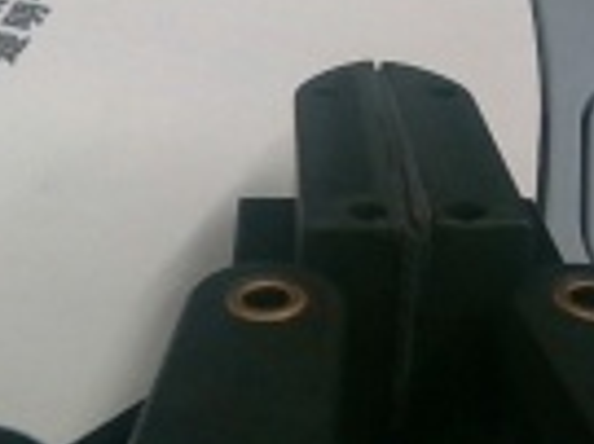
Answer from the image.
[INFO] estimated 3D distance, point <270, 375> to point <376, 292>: 1.8 cm.
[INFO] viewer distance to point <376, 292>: 8.2 cm.
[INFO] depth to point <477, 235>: 7.9 cm.
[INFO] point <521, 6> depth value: 15.7 cm.
